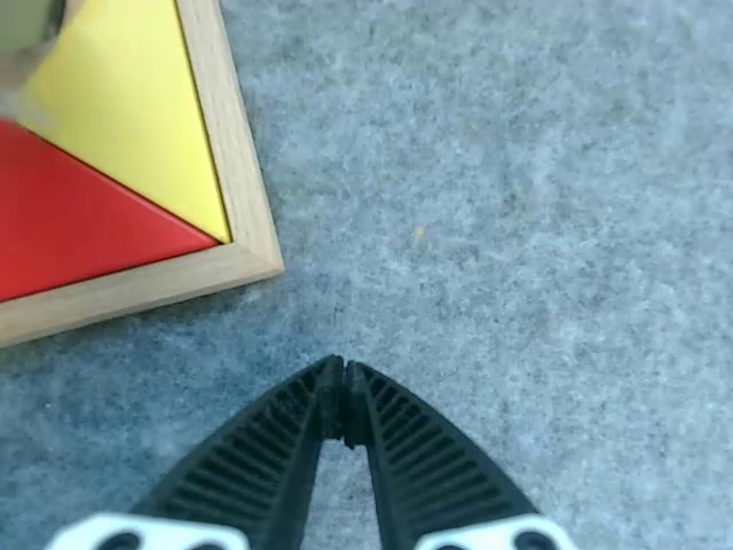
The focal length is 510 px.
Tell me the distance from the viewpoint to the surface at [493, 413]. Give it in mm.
approx. 135 mm

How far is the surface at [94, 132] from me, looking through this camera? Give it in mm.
approx. 135 mm

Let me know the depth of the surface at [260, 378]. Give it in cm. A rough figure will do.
approx. 14 cm

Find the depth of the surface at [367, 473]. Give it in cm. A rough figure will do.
approx. 13 cm

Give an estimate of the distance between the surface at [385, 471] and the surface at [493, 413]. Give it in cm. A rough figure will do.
approx. 5 cm

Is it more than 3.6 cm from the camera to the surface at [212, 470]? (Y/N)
Y

